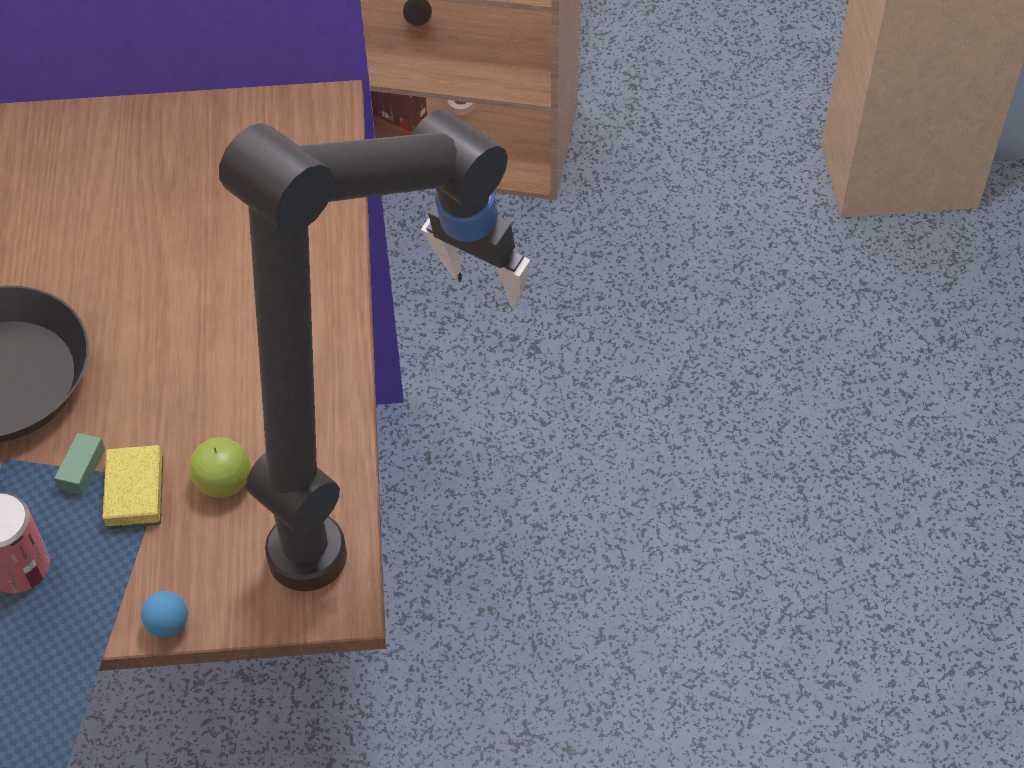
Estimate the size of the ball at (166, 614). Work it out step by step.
Real size ≈ 5.1 cm
Endpoints: (141, 614), (187, 614)
Apparent size = 187 − 141 = 46 px
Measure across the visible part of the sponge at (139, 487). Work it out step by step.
Real size ≈ 6.8 cm
Endpoints: (104, 487), (161, 487)
Apparent size = 161 − 104 = 57 px
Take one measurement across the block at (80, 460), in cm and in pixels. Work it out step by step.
Real size ≈ 7.6 cm
Endpoints: (66, 490), (93, 436)
Apparent size = √((93 − 66)² + (490 − 436)²) = 60 px
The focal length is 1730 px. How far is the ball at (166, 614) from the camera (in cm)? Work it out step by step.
Depth = focal length × real size ÷ apparent size = 1730 × 5.1 ÷ 46 = 191.8 cm
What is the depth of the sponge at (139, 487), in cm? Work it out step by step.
Depth = focal length × real size ÷ apparent size = 1730 × 6.8 ÷ 57 = 206.4 cm
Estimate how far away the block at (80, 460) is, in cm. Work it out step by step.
Depth = focal length × real size ÷ apparent size = 1730 × 7.6 ÷ 60 = 219.1 cm
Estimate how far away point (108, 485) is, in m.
2.073
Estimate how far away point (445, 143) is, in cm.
170.5
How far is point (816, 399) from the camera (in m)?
3.162
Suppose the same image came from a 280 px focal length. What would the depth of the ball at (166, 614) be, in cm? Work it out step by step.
Depth = focal length × real size ÷ apparent size = 280 × 5.1 ÷ 46 = 31.0 cm
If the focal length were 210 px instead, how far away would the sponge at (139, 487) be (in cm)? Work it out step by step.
Depth = focal length × real size ÷ apparent size = 210 × 6.8 ÷ 57 = 25.1 cm
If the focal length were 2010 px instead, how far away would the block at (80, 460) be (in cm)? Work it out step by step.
Depth = focal length × real size ÷ apparent size = 2010 × 7.6 ÷ 60 = 254.6 cm
